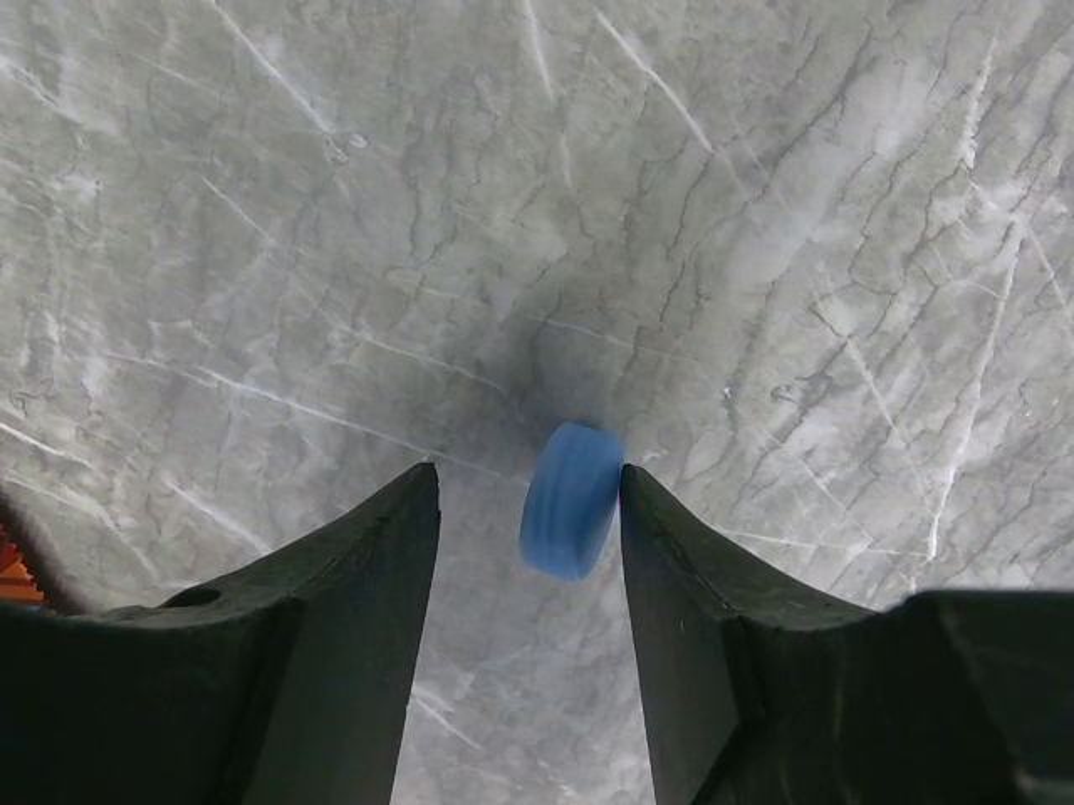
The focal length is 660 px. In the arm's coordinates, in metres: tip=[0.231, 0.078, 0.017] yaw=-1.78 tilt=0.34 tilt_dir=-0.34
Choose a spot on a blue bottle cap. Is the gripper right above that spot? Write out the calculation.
Blue bottle cap: at (571, 500)
Spot straight below the gripper: (526, 480)
Error right in the picture ≈ 0.008 m
Error up in the picture ≈ 0.004 m
Picture right, in the arm's axes = (cos(yaw), sin(yaw)) = (cos(-1.78), sin(-1.78)) = (-0.208, -0.978)
Picture up, in the arm's axes = (-sin(yaw), cos(yaw)) = (0.978, -0.208)
Move = error right · picture right + error up · picture up = 0.008 · (-0.208, -0.978) + 0.004 · (0.978, -0.208) = (0.002, -0.009) m
Goal = tip + move = (0.231, 0.078) + (0.002, -0.009) = (0.233, 0.069) m
Length of the move = √(0.002² + (-0.009)²) = 0.009 m
Lined up (within 0.02 m)? 0.009 < 0.02, so yes
